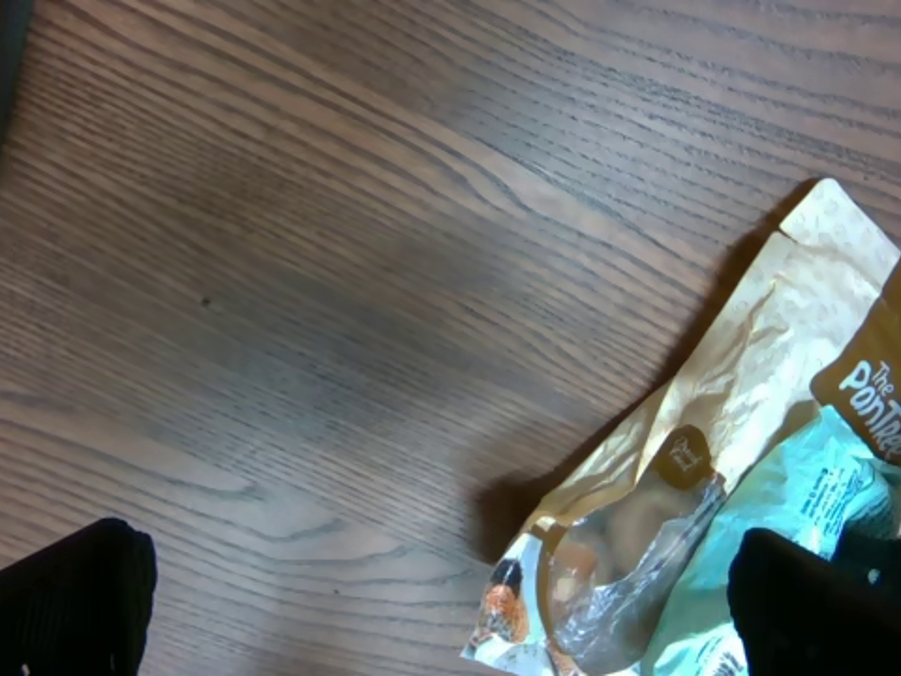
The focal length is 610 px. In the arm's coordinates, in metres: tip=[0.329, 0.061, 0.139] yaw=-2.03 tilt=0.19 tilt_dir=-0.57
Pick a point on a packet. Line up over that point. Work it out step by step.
Packet: at (832, 335)
Going straight down, the gripper lands at: (424, 327)
Offset right in the image ~ 0.148 m
Offset up in the image ~ 0.004 m
Image right, in the arm's axes = (cos(yaw), sin(yaw)) = (cos(-2.03), sin(-2.03)) = (-0.443, -0.896)
Image up, in the arm's axes = (-sin(yaw), cos(yaw)) = (0.896, -0.443)
Move = offset right * image right + offset up * image up = 0.148 * (-0.443, -0.896) + 0.004 * (0.896, -0.443) = (-0.062, -0.134) m
Target = tip + move = (0.329, 0.061) + (-0.062, -0.134) = (0.267, -0.073) m
Length of the move = sqrt((-0.062)**2 + (-0.134)**2) = 0.148 m
Lined up to begin with (within 0.02 m)? 0.148 >= 0.02, so no
